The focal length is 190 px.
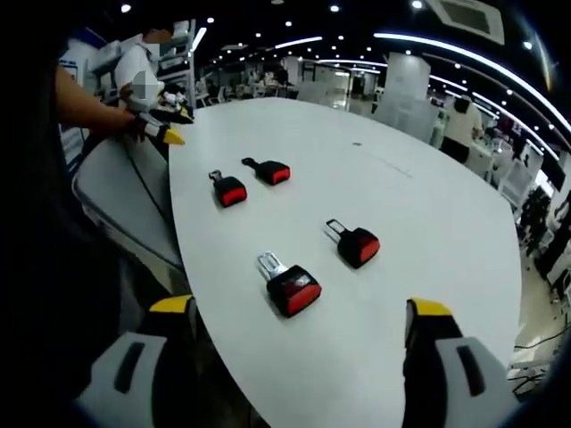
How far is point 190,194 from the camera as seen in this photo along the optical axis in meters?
0.37

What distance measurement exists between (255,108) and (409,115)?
1056mm

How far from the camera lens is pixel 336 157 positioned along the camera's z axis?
522mm

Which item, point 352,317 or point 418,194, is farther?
point 418,194

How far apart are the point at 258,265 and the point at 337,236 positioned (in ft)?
0.43

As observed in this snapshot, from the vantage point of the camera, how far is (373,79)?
3.72m

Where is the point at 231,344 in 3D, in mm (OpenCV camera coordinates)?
(-67, 141, 168)

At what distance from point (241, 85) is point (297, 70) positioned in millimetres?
1667

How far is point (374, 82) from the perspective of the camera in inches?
147.76

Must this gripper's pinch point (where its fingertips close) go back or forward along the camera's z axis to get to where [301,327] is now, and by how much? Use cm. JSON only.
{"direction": "forward", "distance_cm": 6.3}

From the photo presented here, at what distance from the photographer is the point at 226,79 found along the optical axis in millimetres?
3917

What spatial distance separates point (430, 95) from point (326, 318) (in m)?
5.82

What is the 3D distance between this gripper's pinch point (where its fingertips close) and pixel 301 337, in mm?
89

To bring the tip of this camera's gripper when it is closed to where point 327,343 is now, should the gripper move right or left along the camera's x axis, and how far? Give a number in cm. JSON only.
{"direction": "right", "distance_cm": 3.6}

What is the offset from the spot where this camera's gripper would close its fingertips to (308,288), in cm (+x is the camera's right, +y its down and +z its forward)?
(1.4, 1.4, 6.8)

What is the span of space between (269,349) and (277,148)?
20.67 inches

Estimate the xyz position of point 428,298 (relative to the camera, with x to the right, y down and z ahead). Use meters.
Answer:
(0.202, 0.118, 0.206)

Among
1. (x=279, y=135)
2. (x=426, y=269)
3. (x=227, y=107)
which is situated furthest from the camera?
(x=227, y=107)

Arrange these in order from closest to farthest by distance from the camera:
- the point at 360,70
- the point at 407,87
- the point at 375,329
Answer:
the point at 375,329, the point at 407,87, the point at 360,70

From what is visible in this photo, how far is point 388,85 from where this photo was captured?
10.911ft

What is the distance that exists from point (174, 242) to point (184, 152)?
421 millimetres

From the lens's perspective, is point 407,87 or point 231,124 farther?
point 407,87

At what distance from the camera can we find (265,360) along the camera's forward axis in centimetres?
15.7

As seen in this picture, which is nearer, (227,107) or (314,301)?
(314,301)

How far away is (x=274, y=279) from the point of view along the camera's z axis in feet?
0.68

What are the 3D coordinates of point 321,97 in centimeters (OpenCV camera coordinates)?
(31.0, -124.3, 164.8)

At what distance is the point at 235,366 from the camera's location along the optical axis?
14.9 cm
